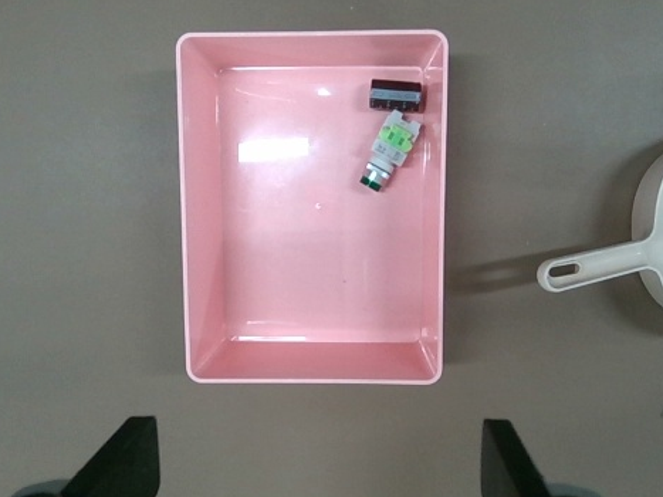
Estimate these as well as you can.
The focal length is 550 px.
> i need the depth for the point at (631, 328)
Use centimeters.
~59.8 cm
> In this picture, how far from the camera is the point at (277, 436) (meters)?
~0.630 m
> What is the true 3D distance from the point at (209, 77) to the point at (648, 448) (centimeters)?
~63.3 cm
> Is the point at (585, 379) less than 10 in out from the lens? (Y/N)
N
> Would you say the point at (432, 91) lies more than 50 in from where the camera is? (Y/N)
N
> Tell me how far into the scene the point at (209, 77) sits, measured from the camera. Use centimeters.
~56.2 cm
